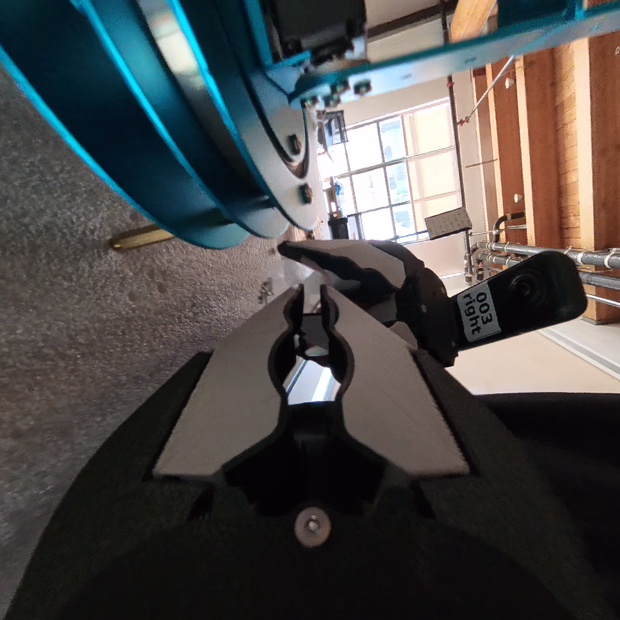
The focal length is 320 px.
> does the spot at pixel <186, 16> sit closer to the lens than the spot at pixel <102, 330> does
Yes
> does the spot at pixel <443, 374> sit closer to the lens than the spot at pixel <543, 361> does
Yes
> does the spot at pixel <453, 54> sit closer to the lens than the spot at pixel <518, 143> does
Yes
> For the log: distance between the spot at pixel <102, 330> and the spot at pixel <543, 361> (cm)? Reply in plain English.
Close to 350.3 centimeters.
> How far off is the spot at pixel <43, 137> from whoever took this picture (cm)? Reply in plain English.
The camera is 10.0 centimeters from the spot at pixel <43, 137>.
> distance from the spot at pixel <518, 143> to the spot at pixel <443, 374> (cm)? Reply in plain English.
Roughly 619.5 centimeters in a straight line.
